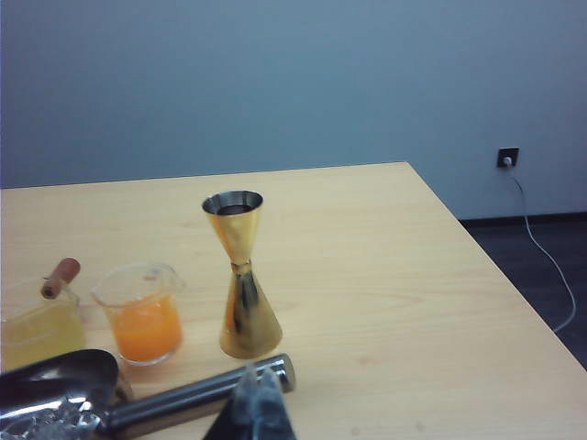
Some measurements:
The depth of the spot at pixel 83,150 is 1.8 m.
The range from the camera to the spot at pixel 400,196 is 0.6 m.
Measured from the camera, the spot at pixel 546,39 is 1.7 m away.
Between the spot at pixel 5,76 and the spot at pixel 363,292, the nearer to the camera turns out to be the spot at pixel 363,292.
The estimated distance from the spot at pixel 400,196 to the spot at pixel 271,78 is 1.2 m.
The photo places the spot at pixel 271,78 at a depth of 1.7 m.
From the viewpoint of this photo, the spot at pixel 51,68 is 1.6 m away.
